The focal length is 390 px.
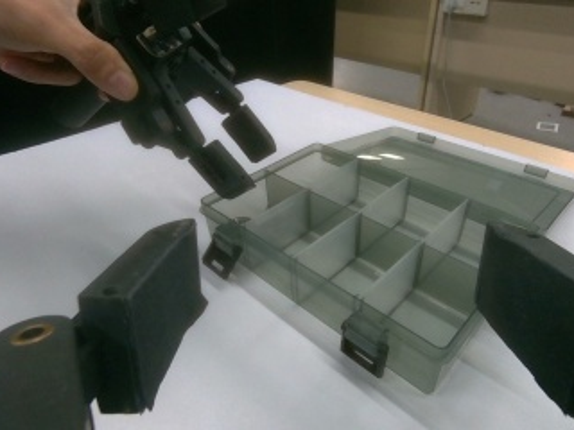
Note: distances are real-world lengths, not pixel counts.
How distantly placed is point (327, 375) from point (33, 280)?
222 millimetres

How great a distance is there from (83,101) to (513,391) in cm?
30.7

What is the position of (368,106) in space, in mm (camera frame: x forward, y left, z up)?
(594, -126, 167)

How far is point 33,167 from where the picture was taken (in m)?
0.430

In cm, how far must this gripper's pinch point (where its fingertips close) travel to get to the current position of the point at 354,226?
15.6

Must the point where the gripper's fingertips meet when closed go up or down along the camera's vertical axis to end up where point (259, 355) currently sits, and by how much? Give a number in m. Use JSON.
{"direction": "down", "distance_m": 0.075}

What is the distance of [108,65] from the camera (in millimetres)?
205

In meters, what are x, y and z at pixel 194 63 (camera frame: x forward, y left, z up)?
(0.255, 0.060, 0.098)

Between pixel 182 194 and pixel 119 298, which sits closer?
pixel 119 298

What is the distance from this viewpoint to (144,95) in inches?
8.39

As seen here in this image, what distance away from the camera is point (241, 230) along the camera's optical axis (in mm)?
258

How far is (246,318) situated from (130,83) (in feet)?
0.500

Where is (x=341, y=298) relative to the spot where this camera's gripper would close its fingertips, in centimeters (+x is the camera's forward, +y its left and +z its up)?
(9.8, -1.6, -3.9)

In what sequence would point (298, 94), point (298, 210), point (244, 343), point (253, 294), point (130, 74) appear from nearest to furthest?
1. point (130, 74)
2. point (244, 343)
3. point (253, 294)
4. point (298, 210)
5. point (298, 94)

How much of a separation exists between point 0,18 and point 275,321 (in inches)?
8.64

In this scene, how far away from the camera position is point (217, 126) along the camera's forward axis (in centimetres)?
50.2

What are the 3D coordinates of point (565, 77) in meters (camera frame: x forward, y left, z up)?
(1.359, -1.009, 0.497)

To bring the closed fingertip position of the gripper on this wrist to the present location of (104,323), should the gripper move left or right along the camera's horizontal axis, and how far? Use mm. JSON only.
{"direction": "left", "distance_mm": 43}

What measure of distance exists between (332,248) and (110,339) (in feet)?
0.665

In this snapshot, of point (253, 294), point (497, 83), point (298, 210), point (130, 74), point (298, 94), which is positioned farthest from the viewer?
point (497, 83)

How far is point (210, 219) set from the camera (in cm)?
28.1

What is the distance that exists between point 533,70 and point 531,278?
5.547ft

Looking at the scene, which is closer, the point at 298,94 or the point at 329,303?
the point at 329,303

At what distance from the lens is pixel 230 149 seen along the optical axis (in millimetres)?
447

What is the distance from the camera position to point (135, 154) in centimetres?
44.4

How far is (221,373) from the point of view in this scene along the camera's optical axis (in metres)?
0.218

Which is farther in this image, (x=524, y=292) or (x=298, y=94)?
(x=298, y=94)
